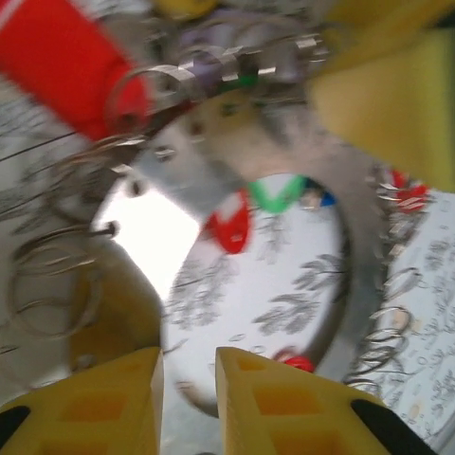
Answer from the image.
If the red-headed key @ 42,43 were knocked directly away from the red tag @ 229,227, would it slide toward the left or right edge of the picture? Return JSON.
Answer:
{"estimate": "left"}
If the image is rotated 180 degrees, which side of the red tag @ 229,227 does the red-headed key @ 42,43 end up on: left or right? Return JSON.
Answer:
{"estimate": "right"}
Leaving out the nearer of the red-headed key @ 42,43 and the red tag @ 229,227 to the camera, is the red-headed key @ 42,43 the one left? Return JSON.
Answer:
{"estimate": "no"}
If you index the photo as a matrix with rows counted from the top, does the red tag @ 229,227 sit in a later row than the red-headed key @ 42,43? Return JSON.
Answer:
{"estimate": "yes"}
